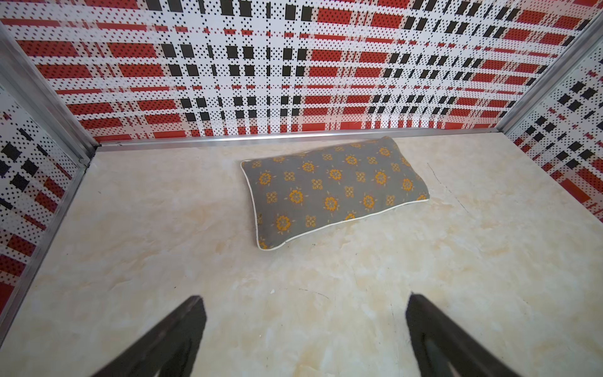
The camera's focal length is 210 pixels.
So how far away from us is the grey flowered cushion at <336, 189> in this picture?
(1) 0.082 m
(2) 0.384 m
(3) 0.178 m
(4) 0.830 m
-> 2
The point at <216, 93> — depth?
(1) 0.270 m
(2) 0.462 m
-> 2
Estimate depth: the point at <261, 65>.
(1) 0.441 m
(2) 1.714 m
(3) 0.694 m
(4) 1.090 m
-> 1
At what distance from the camera does the point at <83, 68> appear?
(1) 0.707 m
(2) 0.366 m
(3) 1.367 m
-> 2
Guess how far the point at <137, 266> is from the lens.
(1) 0.554 m
(2) 0.319 m
-> 2
Give an estimate of the distance between the grey flowered cushion at <336, 189> and the point at <83, 68>.
(1) 0.281 m
(2) 0.833 m
(3) 0.484 m
-> 3
